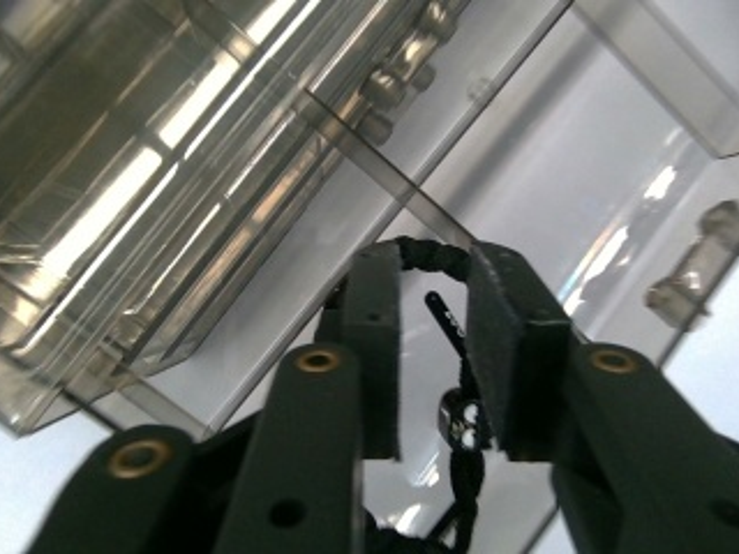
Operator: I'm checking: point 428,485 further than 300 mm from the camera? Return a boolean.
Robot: False
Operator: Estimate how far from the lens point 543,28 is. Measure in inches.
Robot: I'd estimate 8.2 in.
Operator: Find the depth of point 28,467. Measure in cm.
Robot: About 18.3 cm.
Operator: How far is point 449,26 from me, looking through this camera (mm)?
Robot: I'd say 203 mm.
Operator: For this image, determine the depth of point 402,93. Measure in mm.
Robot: 200 mm, roughly.
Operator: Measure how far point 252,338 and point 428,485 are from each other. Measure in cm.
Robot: Roughly 8.9 cm.
